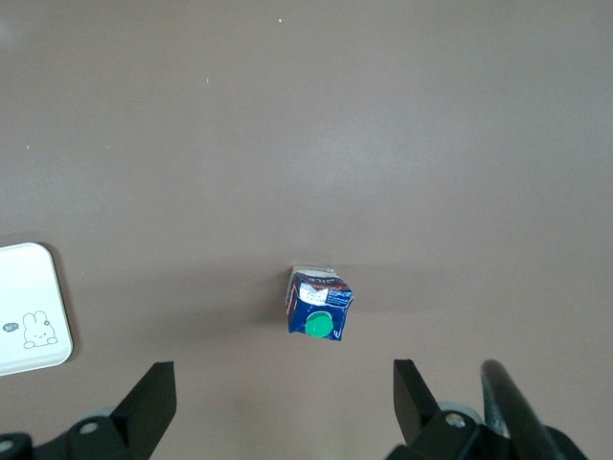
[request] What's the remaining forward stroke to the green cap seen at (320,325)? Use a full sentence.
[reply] Ignoring sideways offset, the green cap seen at (320,325) is ahead of the fingertips along the tool axis by 0.277 m.
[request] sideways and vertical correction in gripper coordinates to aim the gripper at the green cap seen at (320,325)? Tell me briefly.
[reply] Move the gripper 0.027 m right and 0.086 m down.
